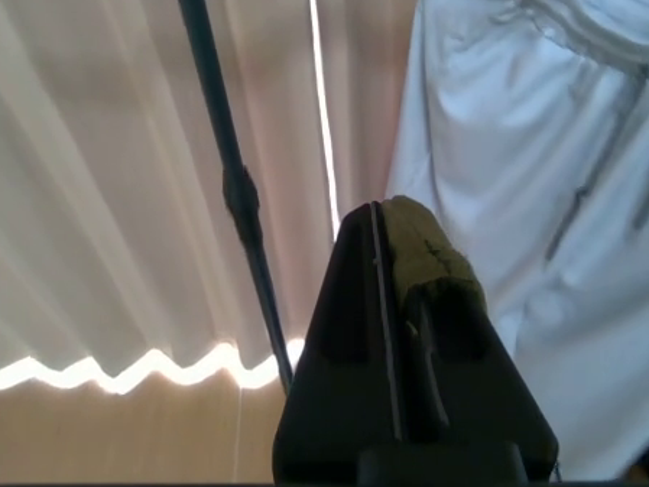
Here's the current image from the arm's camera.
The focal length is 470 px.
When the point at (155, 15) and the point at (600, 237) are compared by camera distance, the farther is the point at (155, 15).
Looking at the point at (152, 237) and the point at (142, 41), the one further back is the point at (152, 237).
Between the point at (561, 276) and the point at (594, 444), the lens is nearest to the point at (561, 276).
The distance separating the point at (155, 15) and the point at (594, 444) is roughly 0.801 m.
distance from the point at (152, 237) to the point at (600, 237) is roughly 0.734 m
